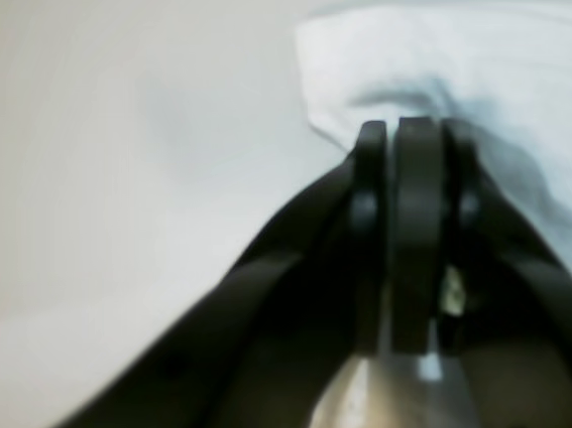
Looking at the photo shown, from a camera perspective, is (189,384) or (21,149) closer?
(189,384)

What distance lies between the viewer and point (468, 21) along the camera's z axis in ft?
0.370

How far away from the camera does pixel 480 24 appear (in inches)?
4.42

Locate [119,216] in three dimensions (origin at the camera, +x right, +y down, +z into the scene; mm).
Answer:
(-36, 0, 135)

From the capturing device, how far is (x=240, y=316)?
0.240 feet

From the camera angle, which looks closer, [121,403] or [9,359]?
[121,403]

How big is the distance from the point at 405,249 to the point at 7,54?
0.357ft

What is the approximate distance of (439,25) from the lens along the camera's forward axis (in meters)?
0.115

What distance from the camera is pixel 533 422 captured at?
0.229 ft

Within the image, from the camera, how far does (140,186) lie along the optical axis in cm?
13.3

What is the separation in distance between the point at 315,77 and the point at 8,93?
74 millimetres

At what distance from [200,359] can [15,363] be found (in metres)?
0.093

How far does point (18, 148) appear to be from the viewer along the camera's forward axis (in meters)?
0.144

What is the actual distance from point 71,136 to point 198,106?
0.031m

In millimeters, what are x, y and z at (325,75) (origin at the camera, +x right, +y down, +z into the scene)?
(9, -31, 122)

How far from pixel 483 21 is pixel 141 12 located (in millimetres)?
78

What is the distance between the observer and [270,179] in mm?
126

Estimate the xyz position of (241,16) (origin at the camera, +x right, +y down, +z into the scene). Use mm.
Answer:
(-9, -44, 127)

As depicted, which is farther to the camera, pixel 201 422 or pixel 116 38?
pixel 116 38

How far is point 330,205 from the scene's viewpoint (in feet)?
0.305
